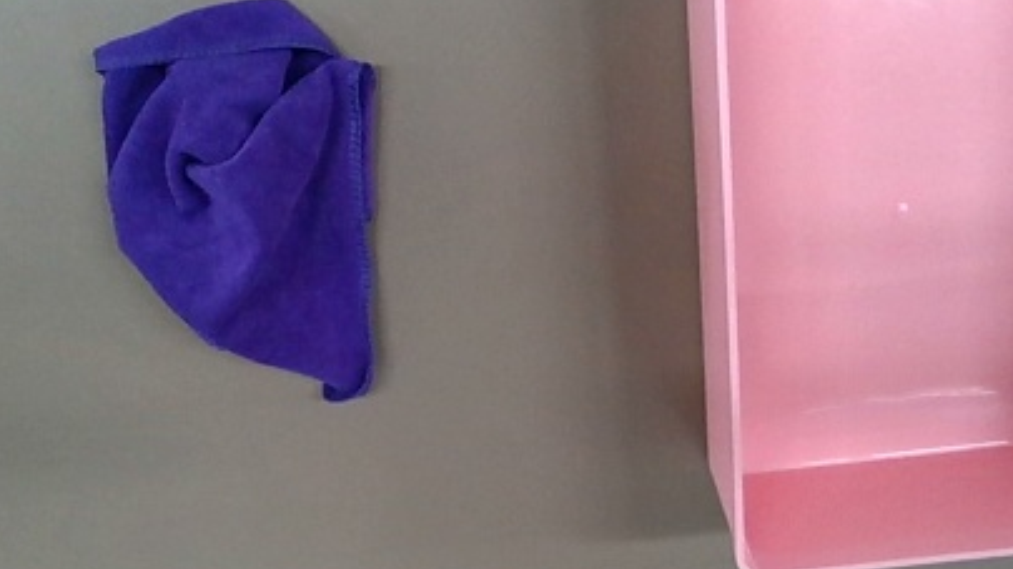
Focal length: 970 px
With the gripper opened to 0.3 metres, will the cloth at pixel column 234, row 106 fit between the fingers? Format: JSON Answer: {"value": true}
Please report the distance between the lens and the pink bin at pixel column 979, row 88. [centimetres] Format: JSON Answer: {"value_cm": 51.4}
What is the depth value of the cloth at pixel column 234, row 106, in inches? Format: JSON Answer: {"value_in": 19.0}
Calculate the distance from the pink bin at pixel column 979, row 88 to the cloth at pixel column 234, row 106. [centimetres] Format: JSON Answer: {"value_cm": 39.1}
